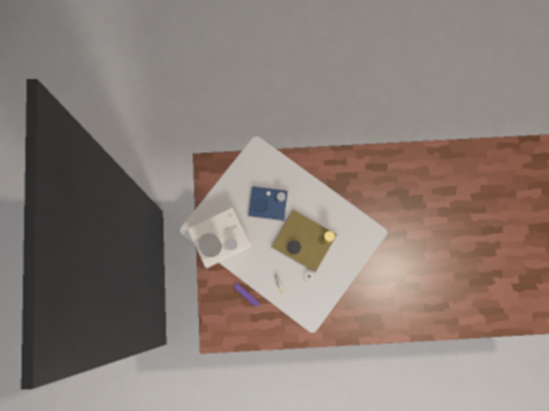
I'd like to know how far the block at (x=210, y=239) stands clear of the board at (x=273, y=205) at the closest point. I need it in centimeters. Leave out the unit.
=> 2.9
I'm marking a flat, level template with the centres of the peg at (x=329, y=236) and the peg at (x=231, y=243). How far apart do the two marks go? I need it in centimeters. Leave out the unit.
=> 24.7
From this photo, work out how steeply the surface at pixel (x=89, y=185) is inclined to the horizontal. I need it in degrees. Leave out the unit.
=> 90
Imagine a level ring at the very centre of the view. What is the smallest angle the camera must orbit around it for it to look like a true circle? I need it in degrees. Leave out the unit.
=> 14
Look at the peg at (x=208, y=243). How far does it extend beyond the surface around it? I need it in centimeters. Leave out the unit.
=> 5.6
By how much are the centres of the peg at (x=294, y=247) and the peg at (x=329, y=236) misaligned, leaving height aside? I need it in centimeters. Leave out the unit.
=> 9.0
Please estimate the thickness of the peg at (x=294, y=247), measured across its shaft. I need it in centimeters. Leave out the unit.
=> 3.6
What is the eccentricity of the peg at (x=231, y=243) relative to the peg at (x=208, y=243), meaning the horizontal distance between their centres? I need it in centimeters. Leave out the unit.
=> 5.3
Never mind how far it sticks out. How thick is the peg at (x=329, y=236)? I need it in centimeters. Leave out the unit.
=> 2.5
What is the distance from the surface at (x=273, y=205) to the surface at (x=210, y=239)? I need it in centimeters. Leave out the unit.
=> 20.4
